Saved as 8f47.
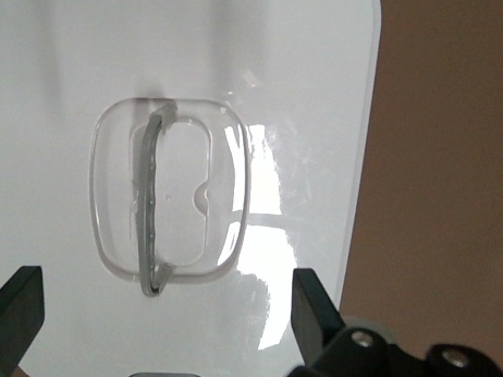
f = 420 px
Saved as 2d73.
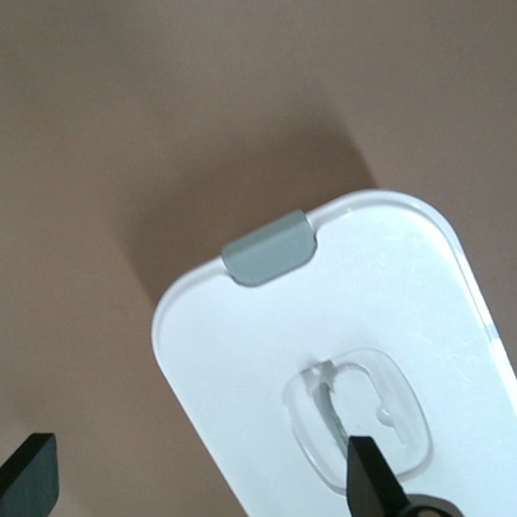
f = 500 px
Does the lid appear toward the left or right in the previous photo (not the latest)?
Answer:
left
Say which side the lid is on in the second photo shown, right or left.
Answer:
right
